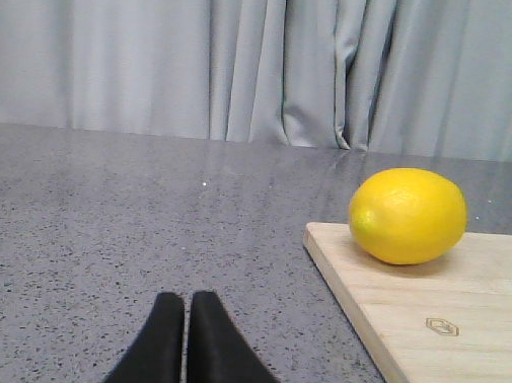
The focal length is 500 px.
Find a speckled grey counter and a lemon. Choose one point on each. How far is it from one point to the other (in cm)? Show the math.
Speckled grey counter: at (47, 246), depth: about 36.6 cm
Lemon: at (408, 216), depth: about 31.3 cm
Difference across the image: about 24.1 cm
Depth difference = 36.6 - 31.3 = 5.3 cm
Straight-line distance = sqrt(difference across the image^2 + depth difference^2) = sqrt(24.1^2 + 5.3^2) = 24.7 cm
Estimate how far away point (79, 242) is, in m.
0.377
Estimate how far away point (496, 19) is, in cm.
68.8
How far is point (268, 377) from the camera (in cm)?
7.9
